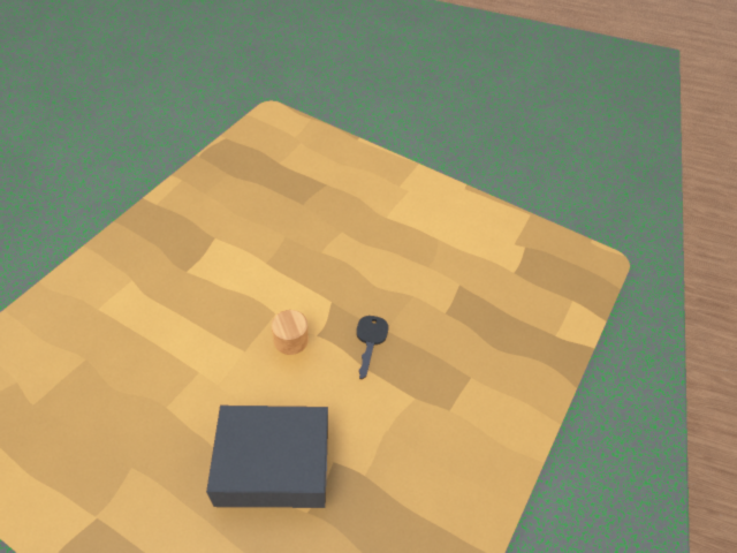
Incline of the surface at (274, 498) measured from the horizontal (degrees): 89
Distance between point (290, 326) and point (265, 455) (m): 0.097
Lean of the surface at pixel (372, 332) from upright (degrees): 90
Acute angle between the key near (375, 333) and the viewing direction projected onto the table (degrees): 8
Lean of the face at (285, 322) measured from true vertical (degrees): 90
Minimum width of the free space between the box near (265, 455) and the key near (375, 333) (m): 0.041
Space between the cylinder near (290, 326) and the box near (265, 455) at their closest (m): 0.054
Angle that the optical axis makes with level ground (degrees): 52
